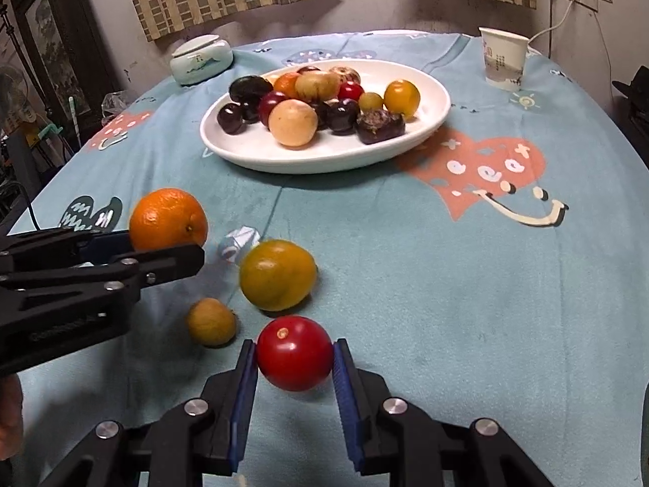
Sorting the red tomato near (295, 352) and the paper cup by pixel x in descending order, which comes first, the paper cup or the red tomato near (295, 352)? the paper cup
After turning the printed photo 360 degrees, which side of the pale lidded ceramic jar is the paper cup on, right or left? right
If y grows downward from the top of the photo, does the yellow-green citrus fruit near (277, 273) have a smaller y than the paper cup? no
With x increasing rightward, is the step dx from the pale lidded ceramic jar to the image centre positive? yes
